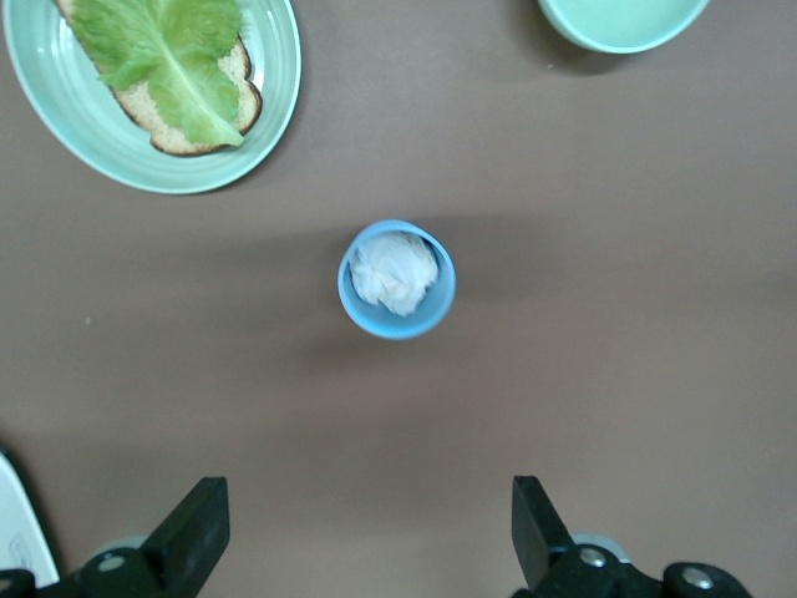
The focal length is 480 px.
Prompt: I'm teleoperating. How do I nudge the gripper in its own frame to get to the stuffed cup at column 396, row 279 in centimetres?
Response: 0.5 right, then 6.3 up, then 21.9 forward

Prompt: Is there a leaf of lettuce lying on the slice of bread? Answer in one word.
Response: Yes

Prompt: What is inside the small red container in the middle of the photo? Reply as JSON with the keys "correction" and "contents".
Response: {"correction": "The small container in the middle is blue, not red.", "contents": "a crumpled white material"}

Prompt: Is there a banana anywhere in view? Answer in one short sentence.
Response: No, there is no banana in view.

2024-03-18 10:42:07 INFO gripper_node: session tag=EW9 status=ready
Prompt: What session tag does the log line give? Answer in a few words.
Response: The tag is EW9.

